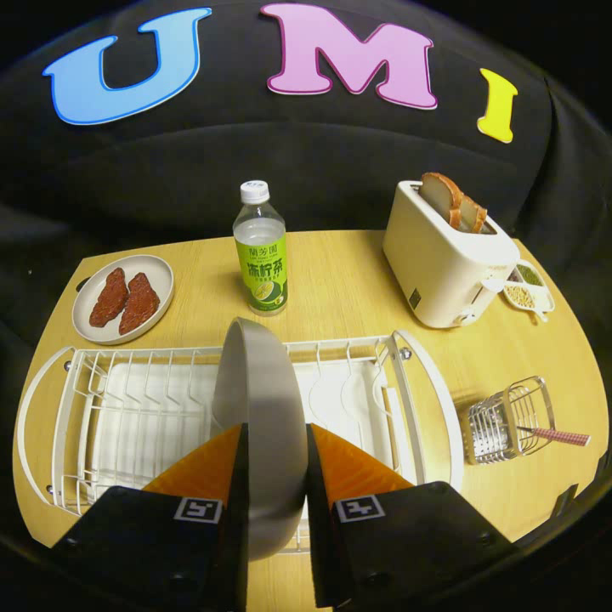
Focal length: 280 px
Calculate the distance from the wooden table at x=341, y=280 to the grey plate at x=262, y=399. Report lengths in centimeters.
36.1
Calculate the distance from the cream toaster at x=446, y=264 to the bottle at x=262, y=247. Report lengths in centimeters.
22.0
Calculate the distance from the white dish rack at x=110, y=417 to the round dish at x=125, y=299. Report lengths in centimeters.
22.0
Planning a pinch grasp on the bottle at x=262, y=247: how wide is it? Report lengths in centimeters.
5.6
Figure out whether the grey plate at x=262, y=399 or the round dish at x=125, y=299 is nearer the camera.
grey plate
